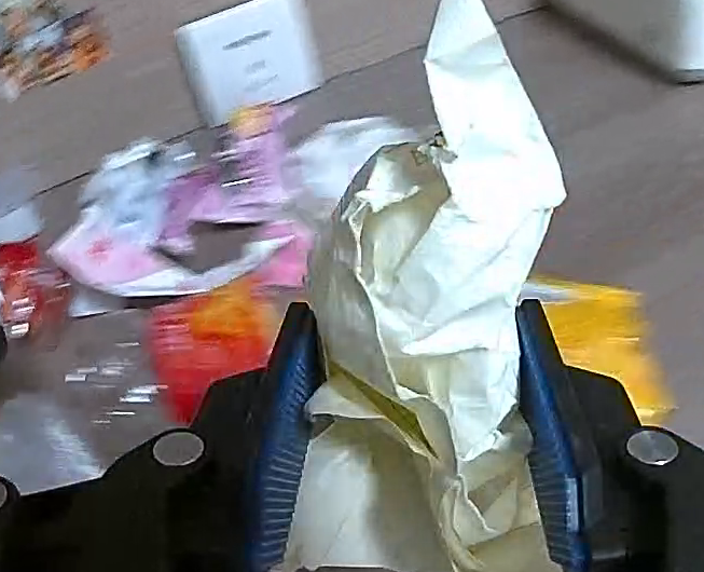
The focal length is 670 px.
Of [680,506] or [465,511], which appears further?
[465,511]

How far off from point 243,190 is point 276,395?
1.017 feet

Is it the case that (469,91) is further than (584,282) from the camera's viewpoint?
No

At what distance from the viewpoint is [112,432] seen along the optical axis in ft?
0.933

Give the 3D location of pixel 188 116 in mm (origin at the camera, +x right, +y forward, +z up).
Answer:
(-127, 484, 126)

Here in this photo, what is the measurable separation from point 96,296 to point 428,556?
0.312m

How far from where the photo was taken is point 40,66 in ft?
1.363

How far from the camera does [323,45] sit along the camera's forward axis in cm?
48.3

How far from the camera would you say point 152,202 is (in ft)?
1.260

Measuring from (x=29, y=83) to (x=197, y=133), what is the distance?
137 mm

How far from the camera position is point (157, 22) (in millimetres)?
426

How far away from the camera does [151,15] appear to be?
421 mm

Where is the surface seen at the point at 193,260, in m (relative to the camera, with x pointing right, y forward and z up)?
(-0.096, 0.392, 0.013)

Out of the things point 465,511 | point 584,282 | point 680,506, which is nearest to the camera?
point 680,506

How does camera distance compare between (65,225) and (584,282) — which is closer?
(584,282)

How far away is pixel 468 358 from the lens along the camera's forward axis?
0.357 feet

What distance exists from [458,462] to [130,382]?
22.1 centimetres

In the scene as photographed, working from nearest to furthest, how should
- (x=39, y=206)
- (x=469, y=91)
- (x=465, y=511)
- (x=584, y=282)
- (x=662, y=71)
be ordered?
1. (x=465, y=511)
2. (x=469, y=91)
3. (x=584, y=282)
4. (x=662, y=71)
5. (x=39, y=206)

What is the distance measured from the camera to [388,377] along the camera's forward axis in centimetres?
10.9

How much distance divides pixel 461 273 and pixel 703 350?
0.227 m

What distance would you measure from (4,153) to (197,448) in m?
0.457

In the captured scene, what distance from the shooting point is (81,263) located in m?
0.330

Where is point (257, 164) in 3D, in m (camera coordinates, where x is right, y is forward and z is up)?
(-0.059, 0.399, 0.073)
